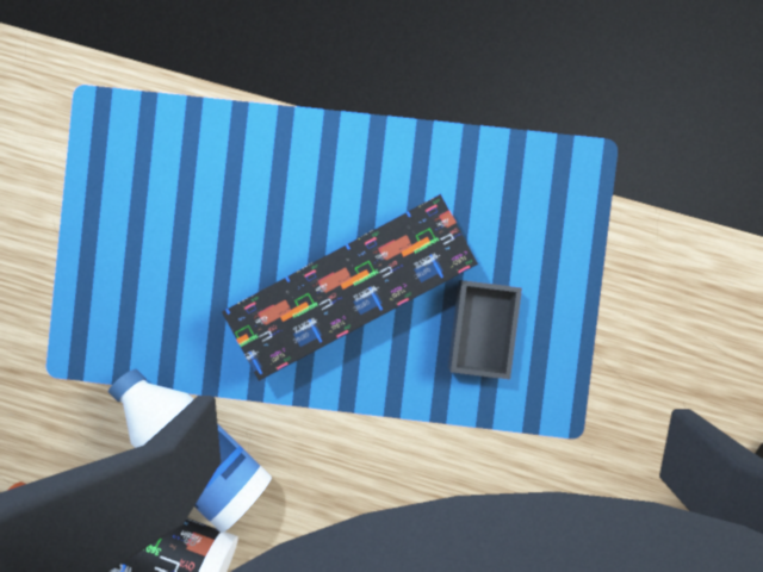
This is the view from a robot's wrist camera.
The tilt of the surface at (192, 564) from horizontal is 40°.
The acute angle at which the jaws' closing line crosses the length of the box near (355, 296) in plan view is 29°.
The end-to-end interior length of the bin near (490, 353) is 7.7cm.
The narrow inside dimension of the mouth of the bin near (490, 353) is 4.7cm.
